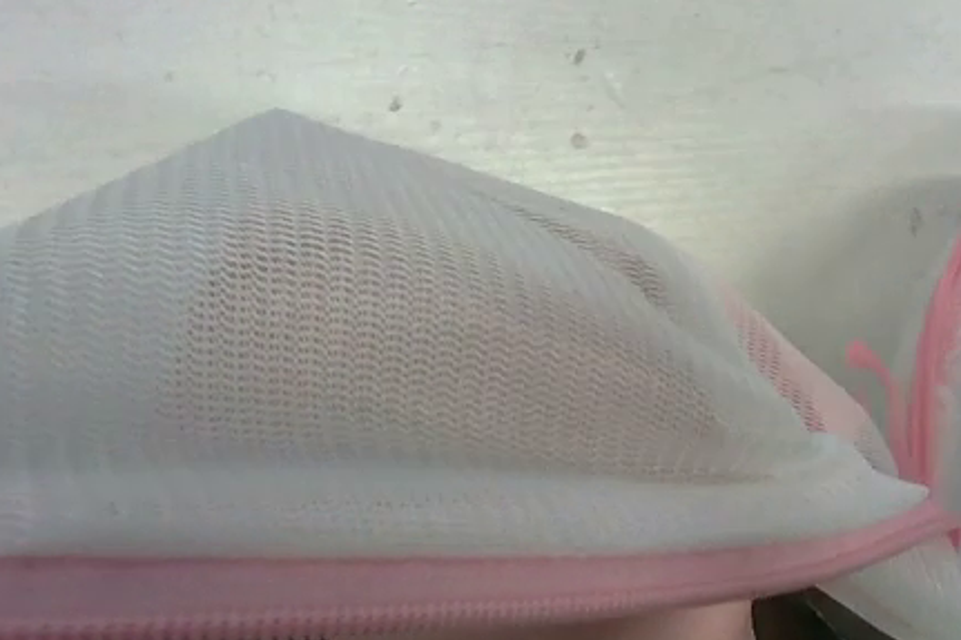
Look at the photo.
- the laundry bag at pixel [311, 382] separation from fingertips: 0.064 metres
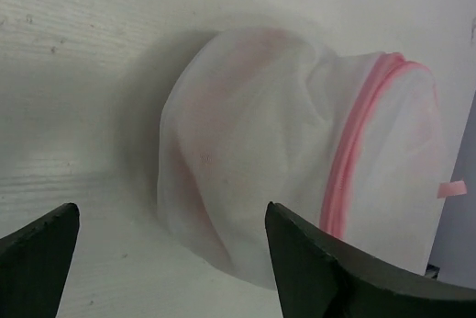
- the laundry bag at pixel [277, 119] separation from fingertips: 0.072 metres
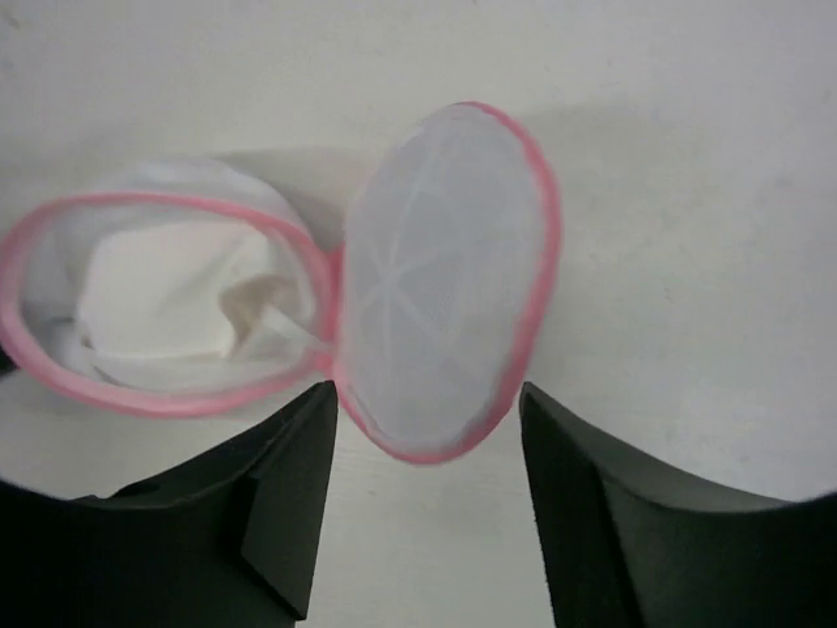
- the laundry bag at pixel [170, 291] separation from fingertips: 0.181 metres
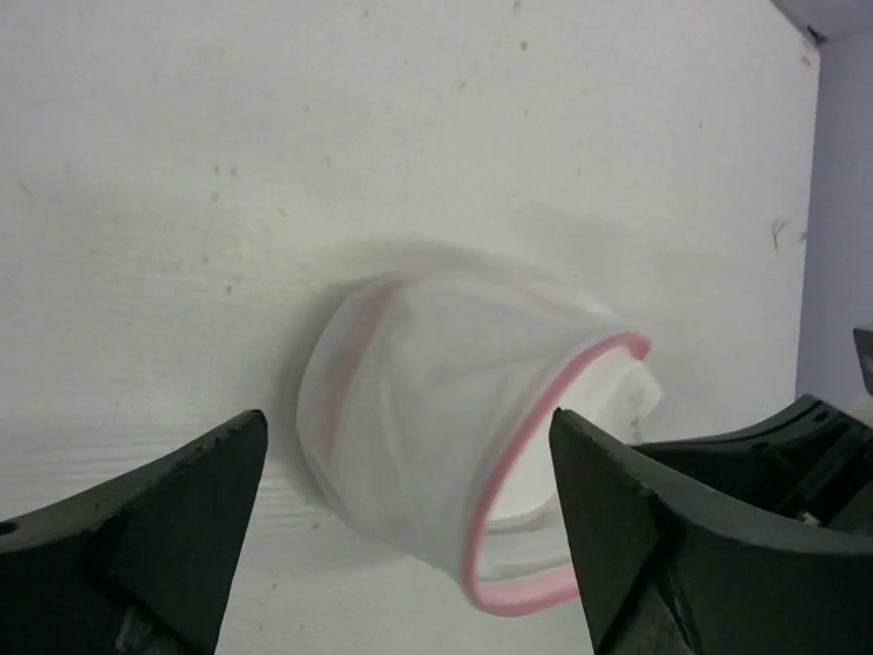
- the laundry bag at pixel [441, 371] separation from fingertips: 0.093 metres
